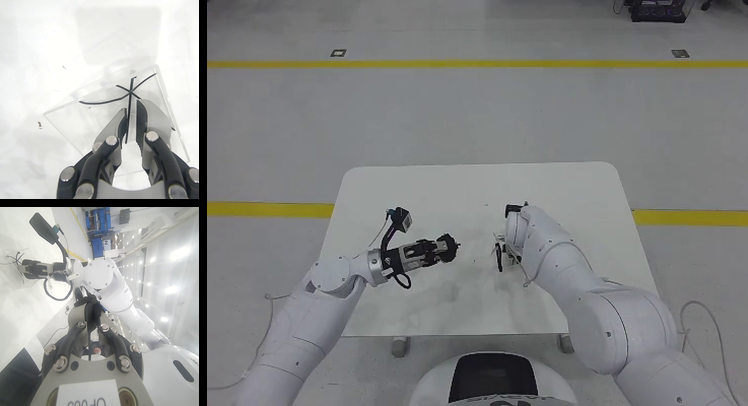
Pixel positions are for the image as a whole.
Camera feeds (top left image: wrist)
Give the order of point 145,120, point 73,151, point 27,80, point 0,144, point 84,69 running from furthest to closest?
point 0,144, point 73,151, point 27,80, point 84,69, point 145,120

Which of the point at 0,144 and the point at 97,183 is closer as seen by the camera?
the point at 97,183

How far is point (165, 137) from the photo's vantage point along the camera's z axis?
0.078 meters

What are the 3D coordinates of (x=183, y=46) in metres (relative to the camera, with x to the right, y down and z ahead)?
(0.070, -0.045, 0.089)

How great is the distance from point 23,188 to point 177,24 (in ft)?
1.260

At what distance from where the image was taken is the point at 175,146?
136mm

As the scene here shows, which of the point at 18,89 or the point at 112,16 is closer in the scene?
the point at 112,16

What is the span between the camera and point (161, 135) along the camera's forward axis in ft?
0.257

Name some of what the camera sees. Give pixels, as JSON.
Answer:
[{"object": "zip tie", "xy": [129, 93]}]

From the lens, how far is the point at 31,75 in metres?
0.150

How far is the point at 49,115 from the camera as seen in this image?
0.563ft

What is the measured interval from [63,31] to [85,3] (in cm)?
3.0

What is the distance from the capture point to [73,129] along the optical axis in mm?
172

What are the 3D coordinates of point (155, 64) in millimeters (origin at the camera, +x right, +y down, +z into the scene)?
(51, -32, 103)

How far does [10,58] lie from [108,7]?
10.6cm

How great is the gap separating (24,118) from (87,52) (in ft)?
0.410

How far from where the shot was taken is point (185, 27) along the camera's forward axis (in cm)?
8.4

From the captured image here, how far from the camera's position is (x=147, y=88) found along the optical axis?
11.6cm
